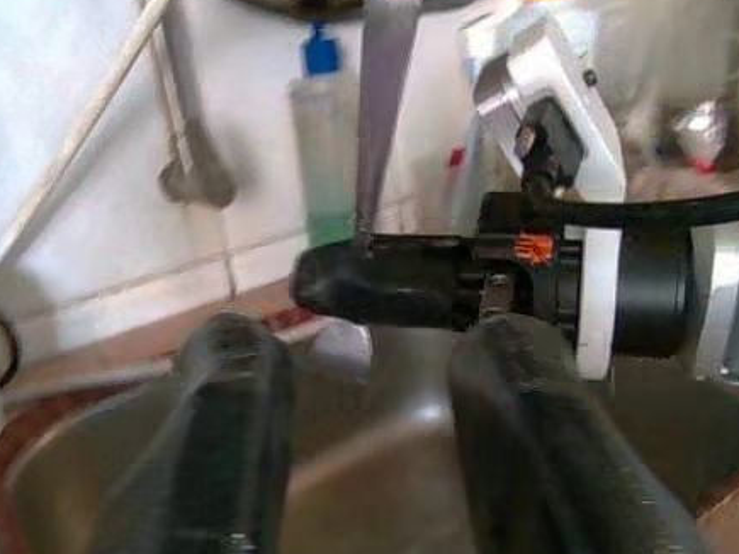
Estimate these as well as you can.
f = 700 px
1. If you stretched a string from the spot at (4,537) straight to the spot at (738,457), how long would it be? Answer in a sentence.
The 3D distance between the spot at (4,537) and the spot at (738,457) comes to 40.2cm.
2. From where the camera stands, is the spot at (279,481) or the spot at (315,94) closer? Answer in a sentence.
Between the spot at (279,481) and the spot at (315,94), the one closer to the camera is the spot at (279,481).
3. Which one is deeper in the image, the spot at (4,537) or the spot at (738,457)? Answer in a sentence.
Ranking the spot at (738,457) and the spot at (4,537) by depth, the farther comes out as the spot at (738,457).
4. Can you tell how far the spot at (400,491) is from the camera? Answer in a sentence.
The z-distance from the camera to the spot at (400,491) is 57.9cm.
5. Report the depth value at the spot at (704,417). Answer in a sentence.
The image puts the spot at (704,417) at a depth of 44.8cm.
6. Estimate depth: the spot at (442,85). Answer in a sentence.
Seen from the camera, the spot at (442,85) lies at a depth of 70.3cm.
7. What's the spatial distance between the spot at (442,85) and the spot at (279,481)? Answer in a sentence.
As the crow flies, the spot at (442,85) to the spot at (279,481) is 67.2cm.
